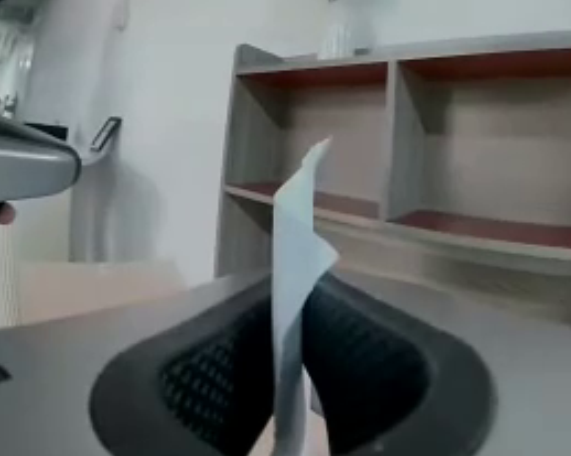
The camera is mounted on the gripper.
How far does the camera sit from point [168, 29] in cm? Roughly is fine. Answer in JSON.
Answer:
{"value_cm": 96}
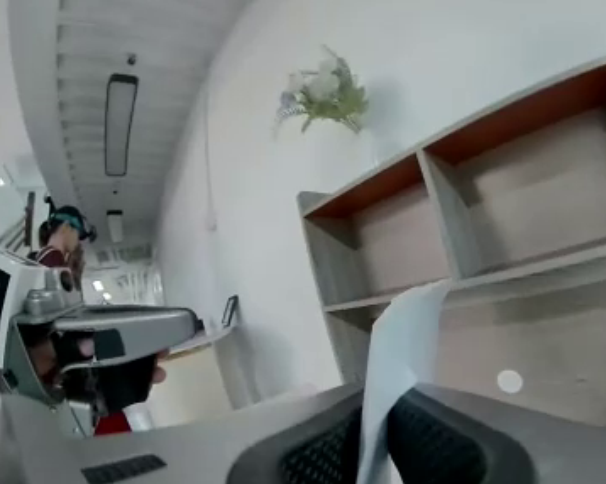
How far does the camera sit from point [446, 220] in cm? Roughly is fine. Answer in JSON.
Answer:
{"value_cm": 32}
